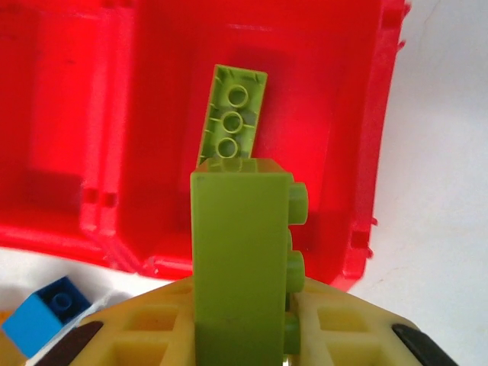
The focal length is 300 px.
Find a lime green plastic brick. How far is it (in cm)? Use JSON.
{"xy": [238, 88], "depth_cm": 17.7}
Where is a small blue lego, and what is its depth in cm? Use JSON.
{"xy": [58, 303], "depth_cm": 21.5}
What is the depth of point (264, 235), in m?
0.061
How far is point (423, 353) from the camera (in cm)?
5.4
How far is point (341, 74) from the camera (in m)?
0.189
